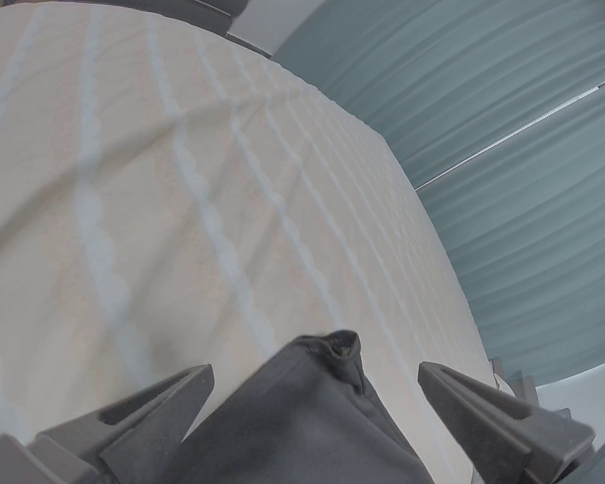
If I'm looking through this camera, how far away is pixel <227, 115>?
It's 8.8 inches away.

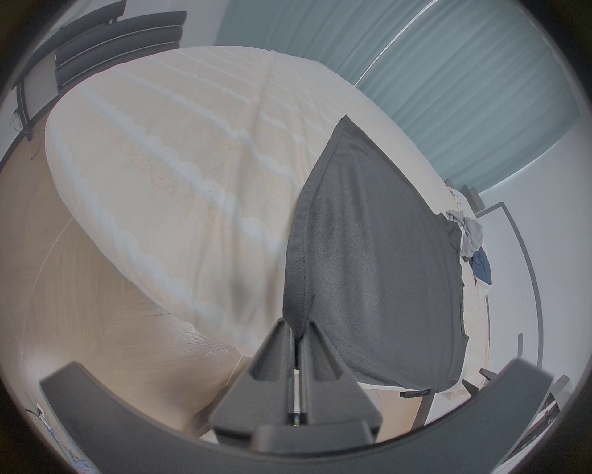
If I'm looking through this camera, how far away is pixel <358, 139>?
It's 11.1 inches away.

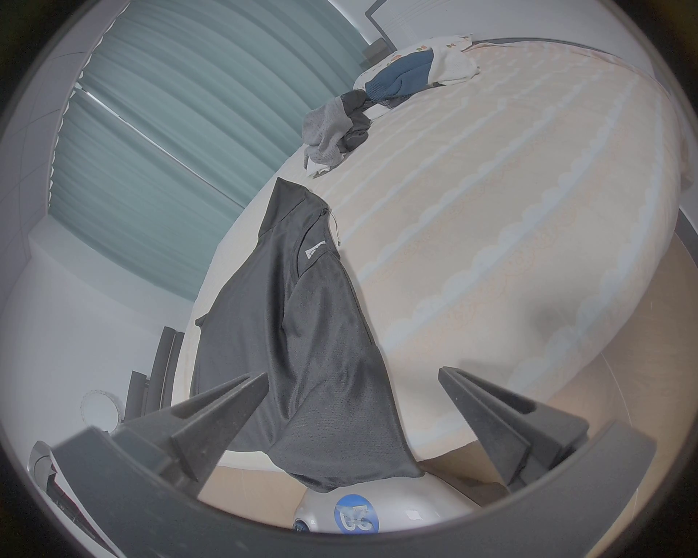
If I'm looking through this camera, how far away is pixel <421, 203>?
It's 7.4 inches away.

